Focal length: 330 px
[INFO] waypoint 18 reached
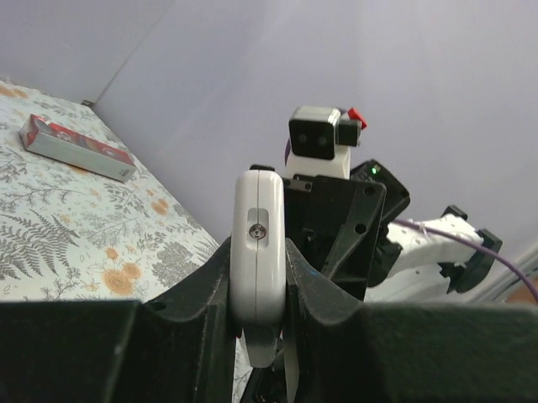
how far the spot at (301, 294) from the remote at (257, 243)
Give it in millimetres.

24 millimeters

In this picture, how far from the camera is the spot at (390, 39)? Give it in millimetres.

743 millimeters

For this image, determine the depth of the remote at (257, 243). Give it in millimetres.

100 millimeters

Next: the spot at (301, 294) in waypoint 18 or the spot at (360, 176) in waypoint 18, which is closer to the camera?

the spot at (301, 294) in waypoint 18

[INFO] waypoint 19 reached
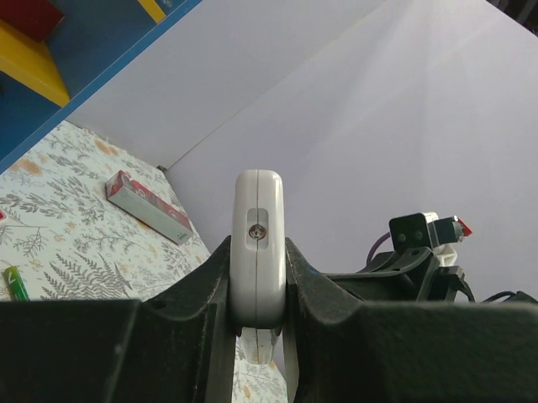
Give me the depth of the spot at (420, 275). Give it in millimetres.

254 millimeters

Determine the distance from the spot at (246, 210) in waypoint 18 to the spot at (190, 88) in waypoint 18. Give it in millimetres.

822 millimeters

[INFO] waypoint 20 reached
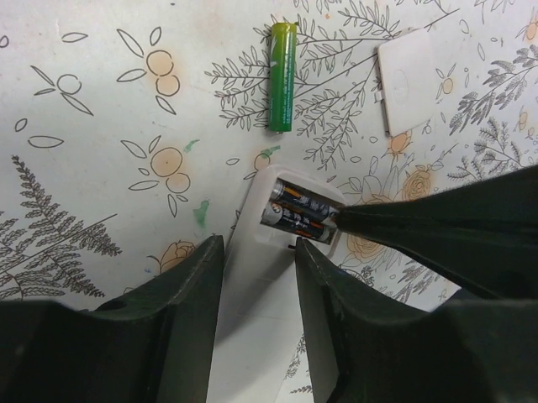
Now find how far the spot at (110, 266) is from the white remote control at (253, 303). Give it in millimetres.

63 millimeters

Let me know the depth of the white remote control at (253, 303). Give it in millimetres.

150 millimeters

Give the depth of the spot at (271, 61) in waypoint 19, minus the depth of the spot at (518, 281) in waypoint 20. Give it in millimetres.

792 millimeters

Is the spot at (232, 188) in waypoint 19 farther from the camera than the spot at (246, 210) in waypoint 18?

yes

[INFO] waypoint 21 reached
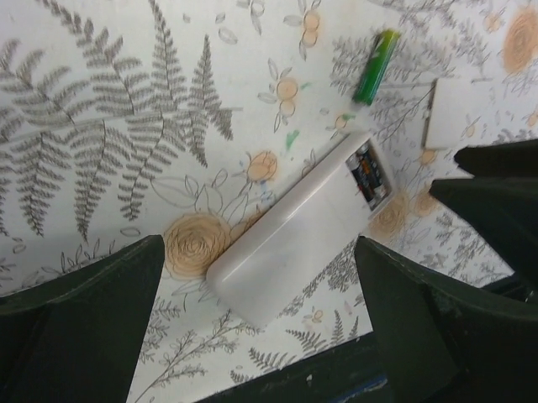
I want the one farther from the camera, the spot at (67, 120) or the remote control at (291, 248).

the remote control at (291, 248)

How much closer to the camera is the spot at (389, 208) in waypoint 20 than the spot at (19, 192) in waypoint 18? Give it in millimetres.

308 millimeters

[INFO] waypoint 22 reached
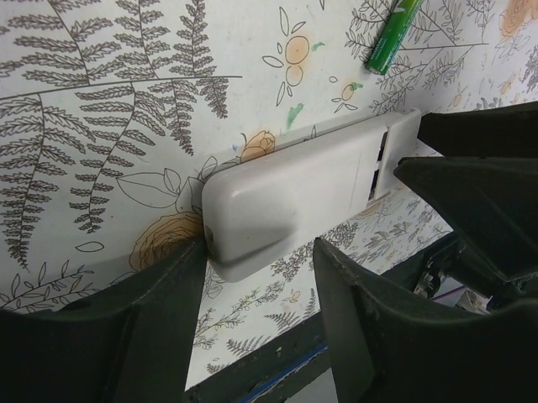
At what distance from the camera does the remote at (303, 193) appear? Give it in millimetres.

149 millimeters

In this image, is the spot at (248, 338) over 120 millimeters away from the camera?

yes

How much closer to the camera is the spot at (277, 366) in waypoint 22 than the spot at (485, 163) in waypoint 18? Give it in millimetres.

441 millimeters

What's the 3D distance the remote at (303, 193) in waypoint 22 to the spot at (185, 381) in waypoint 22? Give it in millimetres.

87 millimeters

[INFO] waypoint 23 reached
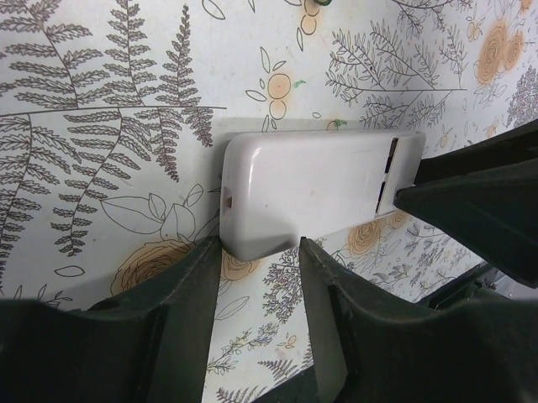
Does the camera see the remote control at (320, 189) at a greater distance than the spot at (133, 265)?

yes

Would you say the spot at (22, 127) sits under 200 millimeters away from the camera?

yes

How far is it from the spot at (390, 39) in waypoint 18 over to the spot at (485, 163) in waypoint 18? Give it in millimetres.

351 millimeters

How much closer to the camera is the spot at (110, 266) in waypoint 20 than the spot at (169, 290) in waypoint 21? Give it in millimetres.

52 millimeters

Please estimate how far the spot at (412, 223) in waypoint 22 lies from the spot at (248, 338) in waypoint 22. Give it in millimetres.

191 millimeters

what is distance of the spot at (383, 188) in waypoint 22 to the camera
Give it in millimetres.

199 millimeters

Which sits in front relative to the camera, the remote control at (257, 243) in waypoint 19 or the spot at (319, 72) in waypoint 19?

the remote control at (257, 243) in waypoint 19

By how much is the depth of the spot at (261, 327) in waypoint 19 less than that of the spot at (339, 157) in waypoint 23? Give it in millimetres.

59 millimeters

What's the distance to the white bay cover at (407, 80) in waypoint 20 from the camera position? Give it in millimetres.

176 millimeters

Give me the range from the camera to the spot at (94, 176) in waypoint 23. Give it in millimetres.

110 millimeters

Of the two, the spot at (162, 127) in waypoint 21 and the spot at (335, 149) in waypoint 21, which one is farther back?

the spot at (335, 149) in waypoint 21

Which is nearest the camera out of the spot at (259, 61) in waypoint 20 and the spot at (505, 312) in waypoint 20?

the spot at (505, 312) in waypoint 20

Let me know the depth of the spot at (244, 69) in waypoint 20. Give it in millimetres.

135 millimeters

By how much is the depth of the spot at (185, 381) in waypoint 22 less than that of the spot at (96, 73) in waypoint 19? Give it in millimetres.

233 millimeters

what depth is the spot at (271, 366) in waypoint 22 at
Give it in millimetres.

275 millimeters

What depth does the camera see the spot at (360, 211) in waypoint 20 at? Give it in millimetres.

142 millimeters

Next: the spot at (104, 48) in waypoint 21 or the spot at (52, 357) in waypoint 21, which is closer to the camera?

the spot at (52, 357) in waypoint 21

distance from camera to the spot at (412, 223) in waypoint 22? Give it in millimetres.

311 millimeters

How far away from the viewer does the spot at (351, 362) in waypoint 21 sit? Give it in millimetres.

288 millimeters

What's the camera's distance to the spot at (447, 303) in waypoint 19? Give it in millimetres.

34 millimeters

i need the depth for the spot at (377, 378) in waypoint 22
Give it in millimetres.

67 millimeters

